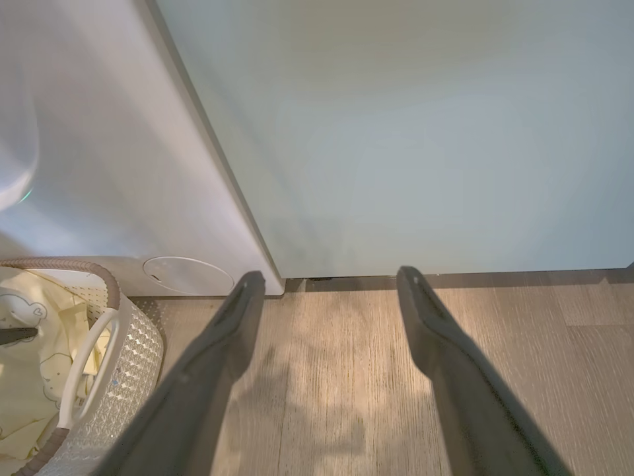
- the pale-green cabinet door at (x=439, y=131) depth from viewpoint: 216 millimeters
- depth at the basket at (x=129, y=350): 369 millimeters
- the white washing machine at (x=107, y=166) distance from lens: 259 millimeters
